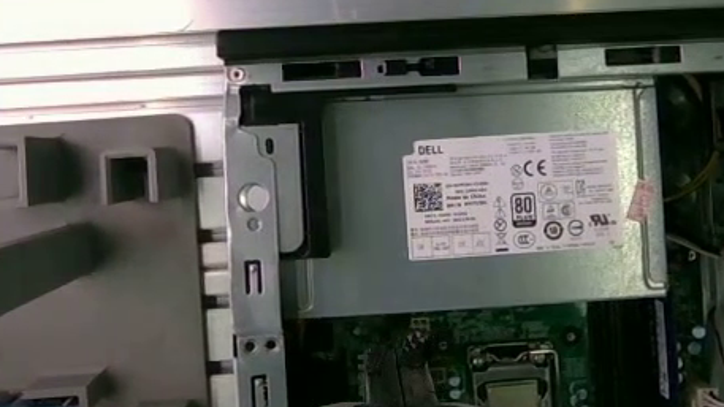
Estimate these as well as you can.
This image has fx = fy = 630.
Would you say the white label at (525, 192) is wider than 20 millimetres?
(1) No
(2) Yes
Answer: (2)
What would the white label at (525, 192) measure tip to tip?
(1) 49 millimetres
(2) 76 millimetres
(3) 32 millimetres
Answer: (2)
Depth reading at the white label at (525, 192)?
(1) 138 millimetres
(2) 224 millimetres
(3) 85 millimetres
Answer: (2)
